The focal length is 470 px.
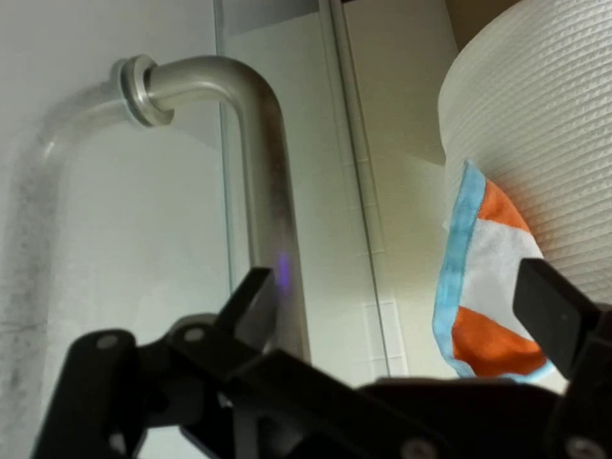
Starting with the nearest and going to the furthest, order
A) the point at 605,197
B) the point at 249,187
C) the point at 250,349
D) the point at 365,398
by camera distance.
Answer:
1. the point at 365,398
2. the point at 250,349
3. the point at 249,187
4. the point at 605,197

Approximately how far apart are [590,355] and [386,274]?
867 millimetres

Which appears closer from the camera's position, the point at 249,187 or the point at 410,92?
the point at 249,187

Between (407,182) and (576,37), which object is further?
(407,182)

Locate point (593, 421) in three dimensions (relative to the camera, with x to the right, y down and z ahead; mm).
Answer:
(46, 31, 75)

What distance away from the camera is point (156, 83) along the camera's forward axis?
203 millimetres

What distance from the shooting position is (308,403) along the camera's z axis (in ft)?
0.271

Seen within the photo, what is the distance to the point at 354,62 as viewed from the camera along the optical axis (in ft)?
3.565

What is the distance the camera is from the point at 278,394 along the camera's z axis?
87mm

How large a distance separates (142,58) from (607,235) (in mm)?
384

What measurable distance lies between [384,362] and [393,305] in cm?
11.3

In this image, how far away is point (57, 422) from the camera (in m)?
0.085

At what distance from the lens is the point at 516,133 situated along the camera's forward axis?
465 millimetres

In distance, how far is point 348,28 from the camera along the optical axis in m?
1.114

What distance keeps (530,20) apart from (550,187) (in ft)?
0.553

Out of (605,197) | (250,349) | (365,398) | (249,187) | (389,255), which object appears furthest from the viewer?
(389,255)

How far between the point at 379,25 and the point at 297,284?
1081mm

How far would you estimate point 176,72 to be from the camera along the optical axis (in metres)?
0.200

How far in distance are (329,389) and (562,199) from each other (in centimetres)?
41.0

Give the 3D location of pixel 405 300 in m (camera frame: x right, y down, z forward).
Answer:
(0.200, 0.143, 0.937)

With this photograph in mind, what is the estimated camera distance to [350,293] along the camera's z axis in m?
0.942

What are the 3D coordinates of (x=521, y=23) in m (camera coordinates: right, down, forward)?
(0.215, -0.206, 0.468)
